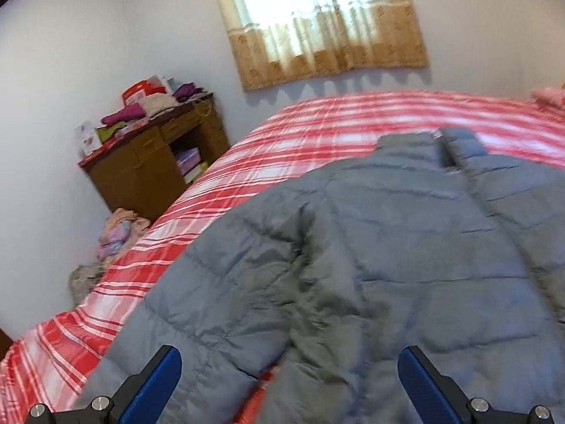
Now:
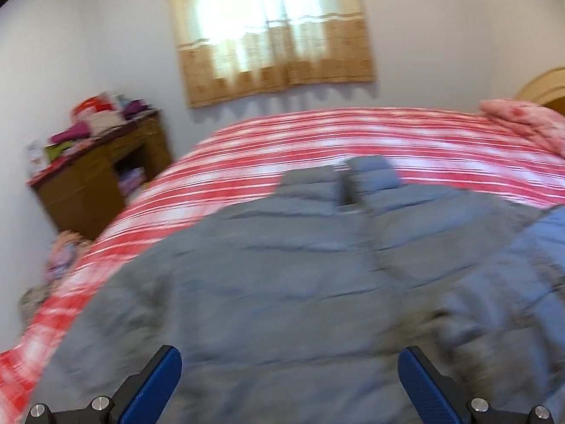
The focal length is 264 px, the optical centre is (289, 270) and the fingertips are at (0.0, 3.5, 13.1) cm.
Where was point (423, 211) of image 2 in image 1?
[513, 174]
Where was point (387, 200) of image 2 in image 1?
[482, 163]
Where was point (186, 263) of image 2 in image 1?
[322, 197]
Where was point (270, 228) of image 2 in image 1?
[390, 177]
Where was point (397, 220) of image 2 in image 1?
[495, 180]
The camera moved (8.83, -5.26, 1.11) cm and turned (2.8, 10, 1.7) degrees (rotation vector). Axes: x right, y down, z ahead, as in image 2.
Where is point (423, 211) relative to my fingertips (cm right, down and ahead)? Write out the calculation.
Match in image 1: (513, 174)
Lens distortion: too large to triangulate
Depth by eye ≈ 27.3 cm
Right of the camera ≈ 15.5 cm
Down from the camera ≈ -6.8 cm
From the fingertips = (right, down, depth) - fingertips = (15.5, -6.8, 27.3) - (0.0, 3.5, 13.1) = (15.5, -10.3, 14.2) cm
Between the fingers? no
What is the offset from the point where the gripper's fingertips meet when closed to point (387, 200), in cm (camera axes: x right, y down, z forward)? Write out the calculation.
Match in image 1: (482, 163)
Lens distortion: too large to triangulate
Depth by eye ≈ 30.7 cm
Right of the camera ≈ 12.2 cm
Down from the camera ≈ -8.7 cm
From the fingertips = (right, down, depth) - fingertips = (12.2, -8.7, 30.7) - (0.0, 3.5, 13.1) = (12.2, -12.2, 17.6) cm
Between the fingers? no
